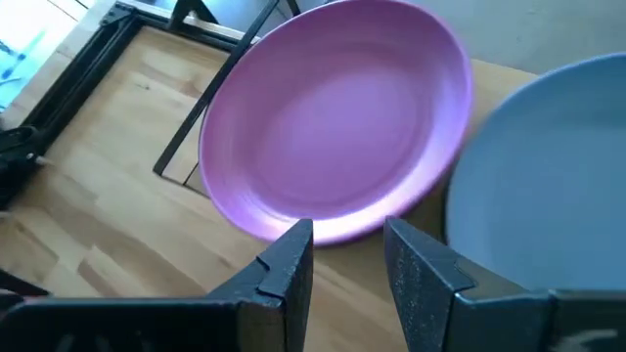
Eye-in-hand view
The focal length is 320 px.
The light blue plate seen at (548, 166) lies at roughly 190 mm from the camera.
In the photo, the light blue plate seen at (548, 166) is found to the right of the gripper.
The purple plate seen at (337, 117) has a depth from the camera of 233 mm.
Viewed through the wrist-mounted camera, the purple plate seen at (337, 117) is displaced vertically from the gripper's boresight by 14 mm up.
